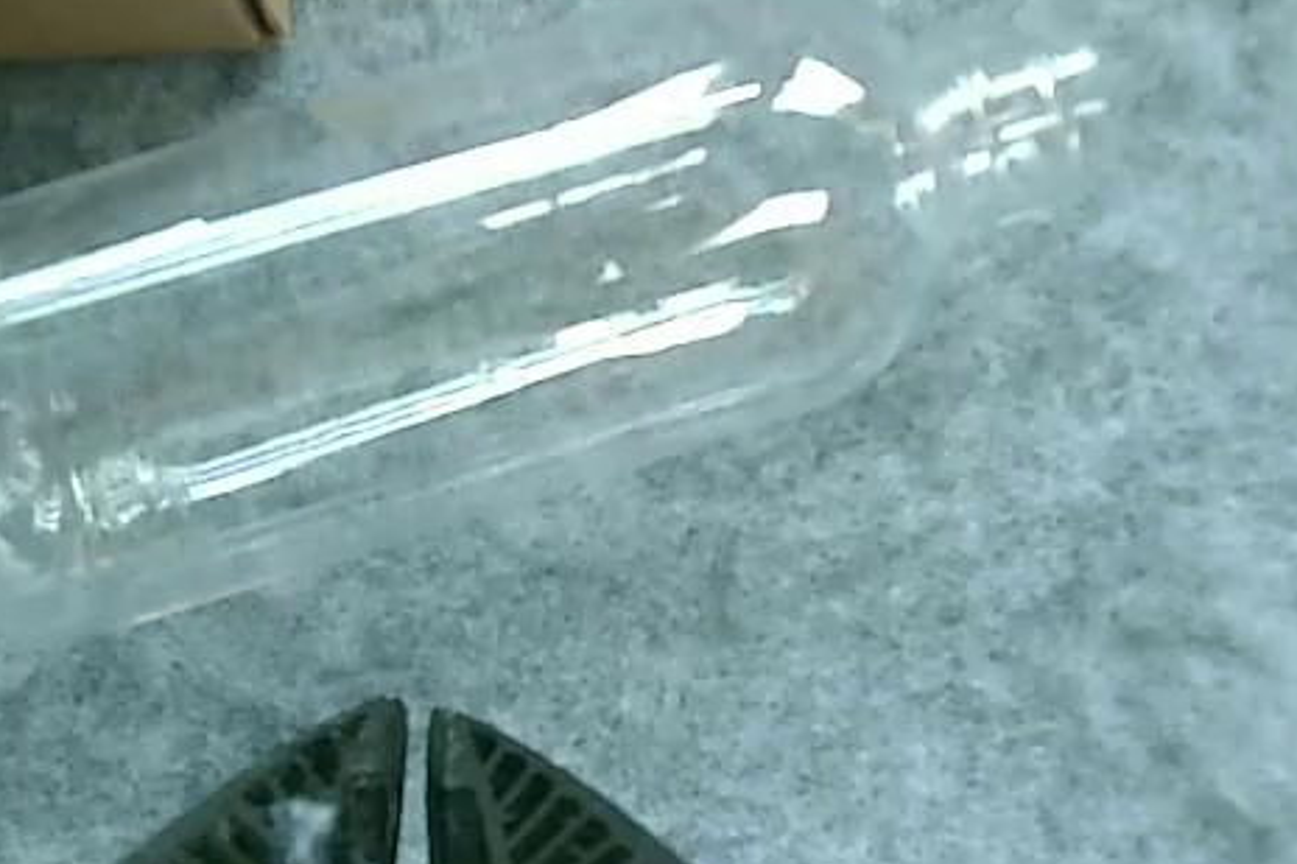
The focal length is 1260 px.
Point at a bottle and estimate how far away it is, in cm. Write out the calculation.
Position in the image: (174, 376)
Edge pixels: (436, 70), (563, 470)
Size in pixels = √((563 - 436)² + (470 - 70)²) = 420 px
Physical size ≈ 4.9 cm
Depth = focal length × physical size / size in pixels = 1260 × 4.9 / 420 = 14.7 cm
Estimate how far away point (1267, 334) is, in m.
0.137
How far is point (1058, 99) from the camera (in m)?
0.142
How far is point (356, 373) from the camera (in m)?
0.142
